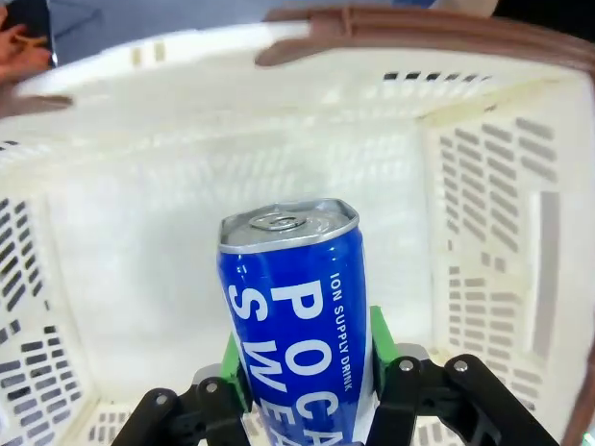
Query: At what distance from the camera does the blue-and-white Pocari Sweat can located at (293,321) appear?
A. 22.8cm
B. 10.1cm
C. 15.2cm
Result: B.
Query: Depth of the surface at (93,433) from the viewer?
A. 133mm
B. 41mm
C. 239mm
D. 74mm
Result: C.
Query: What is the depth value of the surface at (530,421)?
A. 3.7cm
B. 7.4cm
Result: B.
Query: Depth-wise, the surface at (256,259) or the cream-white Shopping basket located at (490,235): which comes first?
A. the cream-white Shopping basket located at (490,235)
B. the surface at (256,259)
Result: B.
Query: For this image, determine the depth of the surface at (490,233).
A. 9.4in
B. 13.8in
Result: A.
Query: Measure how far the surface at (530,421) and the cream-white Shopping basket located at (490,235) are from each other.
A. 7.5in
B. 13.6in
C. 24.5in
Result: A.
